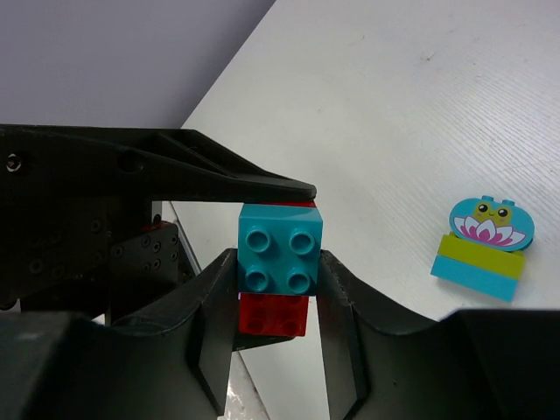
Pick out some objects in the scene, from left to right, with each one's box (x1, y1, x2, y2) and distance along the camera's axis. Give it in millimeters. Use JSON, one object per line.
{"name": "green toy brick", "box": [438, 233, 524, 280], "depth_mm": 273}
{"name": "blue frog toy brick", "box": [450, 196, 535, 252], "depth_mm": 280}

